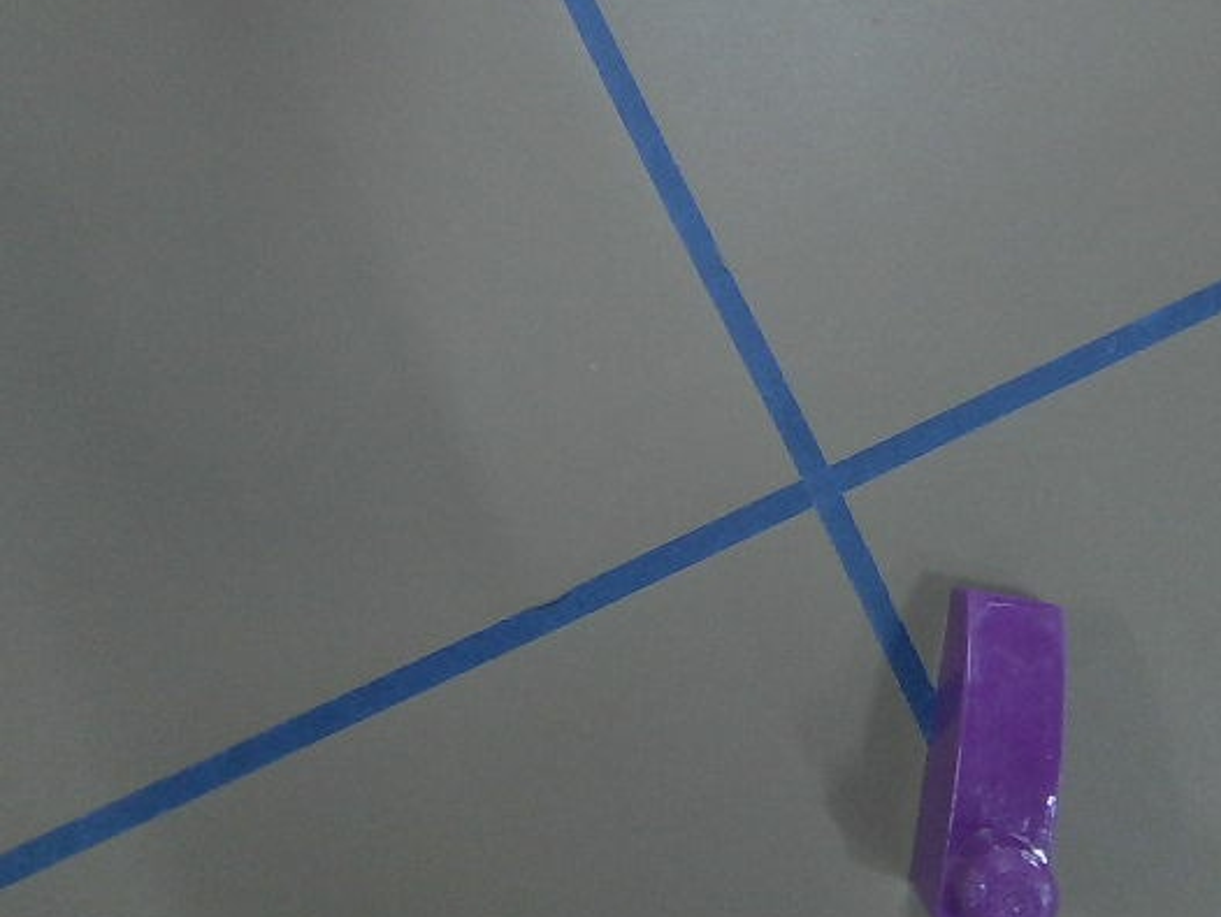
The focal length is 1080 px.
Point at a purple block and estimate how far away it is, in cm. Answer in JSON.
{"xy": [987, 811], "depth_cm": 30.9}
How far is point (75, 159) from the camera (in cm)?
36.7
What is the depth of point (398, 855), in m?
0.339
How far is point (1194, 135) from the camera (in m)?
0.377
